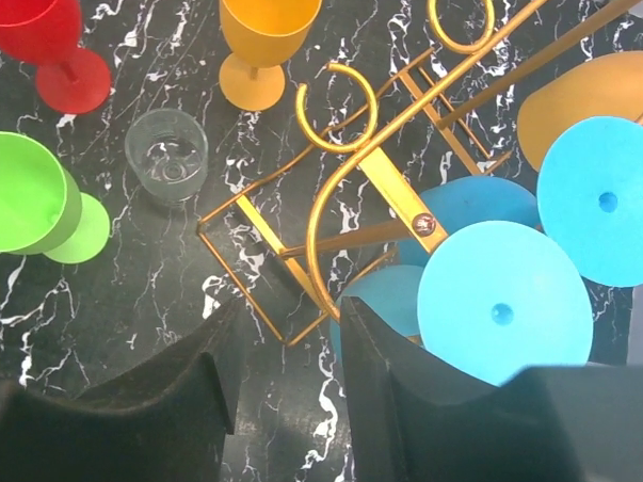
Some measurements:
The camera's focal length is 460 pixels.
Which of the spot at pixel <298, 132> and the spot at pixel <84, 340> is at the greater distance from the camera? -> spot at pixel <298, 132>
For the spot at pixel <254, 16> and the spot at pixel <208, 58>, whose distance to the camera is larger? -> spot at pixel <208, 58>
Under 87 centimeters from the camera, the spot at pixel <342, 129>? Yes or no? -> Yes
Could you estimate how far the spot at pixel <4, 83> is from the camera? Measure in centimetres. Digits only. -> 46.0
